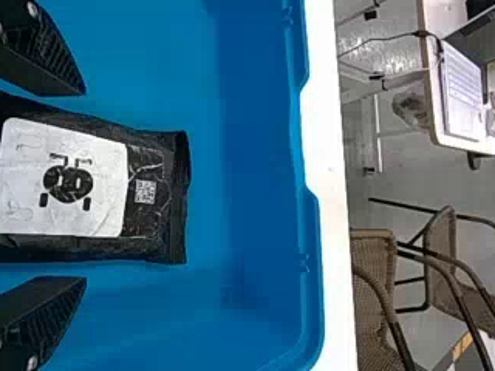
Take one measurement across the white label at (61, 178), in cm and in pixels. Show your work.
Real size ≈ 5.4 cm
Edges: (54, 234), (68, 130)
Size in the image = √((68 - 54)² + (234 - 130)²) = 105 px
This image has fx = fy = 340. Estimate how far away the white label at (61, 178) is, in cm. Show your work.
Distance = focal length × real size / size in the image = 340 × 5.4 / 105 = 17.5 cm
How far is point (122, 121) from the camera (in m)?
0.231
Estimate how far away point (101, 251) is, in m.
0.187
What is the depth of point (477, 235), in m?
3.663
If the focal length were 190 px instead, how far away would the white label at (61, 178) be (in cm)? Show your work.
Distance = focal length × real size / size in the image = 190 × 5.4 / 105 = 9.8 cm
